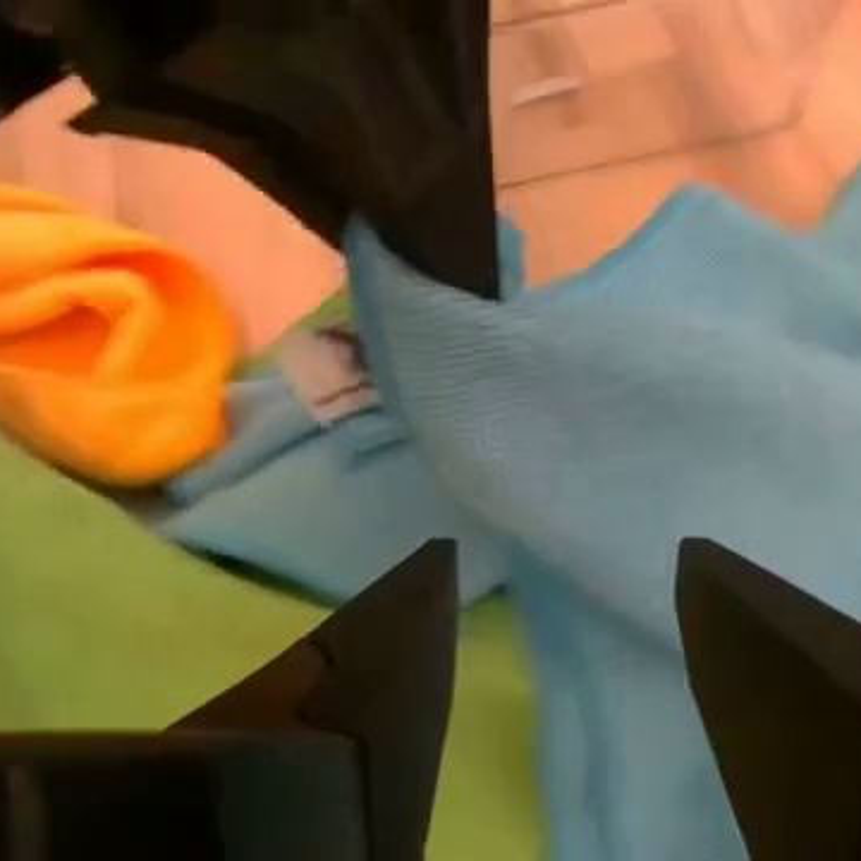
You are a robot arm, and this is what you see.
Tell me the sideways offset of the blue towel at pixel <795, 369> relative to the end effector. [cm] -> right by 7.3 centimetres
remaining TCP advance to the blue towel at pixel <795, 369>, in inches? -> 4.8 inches
